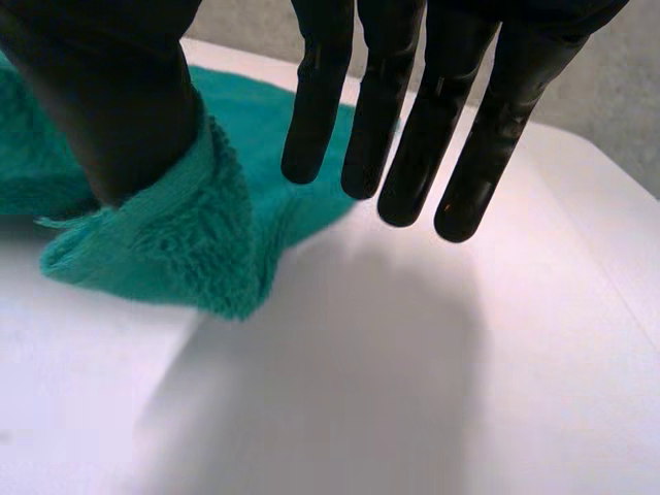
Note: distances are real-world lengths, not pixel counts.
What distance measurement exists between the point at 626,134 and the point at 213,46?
0.618 meters

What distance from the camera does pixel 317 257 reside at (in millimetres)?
191

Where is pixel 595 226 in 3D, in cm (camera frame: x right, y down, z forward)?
(19.7, -1.3, 29.5)

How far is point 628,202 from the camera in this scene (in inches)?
14.53

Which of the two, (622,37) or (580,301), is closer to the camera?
(580,301)

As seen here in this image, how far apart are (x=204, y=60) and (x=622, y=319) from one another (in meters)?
0.518

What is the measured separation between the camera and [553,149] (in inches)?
18.86

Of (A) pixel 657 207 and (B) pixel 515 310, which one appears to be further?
(A) pixel 657 207

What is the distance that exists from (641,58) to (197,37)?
2.049 feet

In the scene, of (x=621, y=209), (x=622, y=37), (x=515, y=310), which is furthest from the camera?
(x=622, y=37)

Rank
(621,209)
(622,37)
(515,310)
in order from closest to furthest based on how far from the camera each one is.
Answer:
(515,310)
(621,209)
(622,37)

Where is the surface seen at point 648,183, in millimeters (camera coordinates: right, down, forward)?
(488, -93, 609)

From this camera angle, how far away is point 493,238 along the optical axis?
0.240 m

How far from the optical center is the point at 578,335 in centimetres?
17.7

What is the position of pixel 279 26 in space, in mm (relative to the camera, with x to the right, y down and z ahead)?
(-68, -320, 593)

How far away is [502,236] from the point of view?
0.246m

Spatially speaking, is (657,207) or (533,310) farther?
(657,207)

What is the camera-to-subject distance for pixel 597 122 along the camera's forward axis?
1.902 feet

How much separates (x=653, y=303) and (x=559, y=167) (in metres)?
0.237

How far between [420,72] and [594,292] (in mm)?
467

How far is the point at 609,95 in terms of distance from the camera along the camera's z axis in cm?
55.9

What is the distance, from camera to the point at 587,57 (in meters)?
0.540

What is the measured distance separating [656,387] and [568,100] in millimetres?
534
